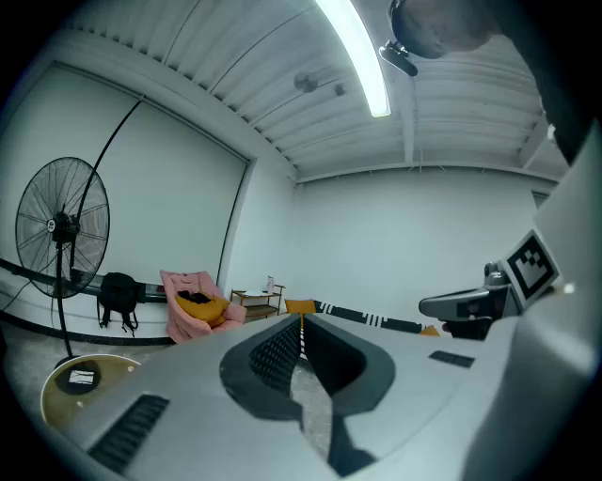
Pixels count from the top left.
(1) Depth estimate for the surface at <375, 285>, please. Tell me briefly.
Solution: 1.8 m, roughly.
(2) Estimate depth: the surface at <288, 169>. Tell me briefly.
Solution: Maybe 2.5 m.
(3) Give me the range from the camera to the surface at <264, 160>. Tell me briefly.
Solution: Depth: 2.1 m.
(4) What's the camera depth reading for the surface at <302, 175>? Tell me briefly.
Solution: Somewhere near 2.7 m.
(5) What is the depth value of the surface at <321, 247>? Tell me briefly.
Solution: Somewhere near 2.3 m.
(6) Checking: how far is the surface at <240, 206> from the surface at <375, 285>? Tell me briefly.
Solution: roughly 2.2 m
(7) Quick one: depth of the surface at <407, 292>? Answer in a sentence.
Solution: It's about 1.5 m away.
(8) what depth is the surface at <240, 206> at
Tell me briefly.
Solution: 1.9 m, roughly.
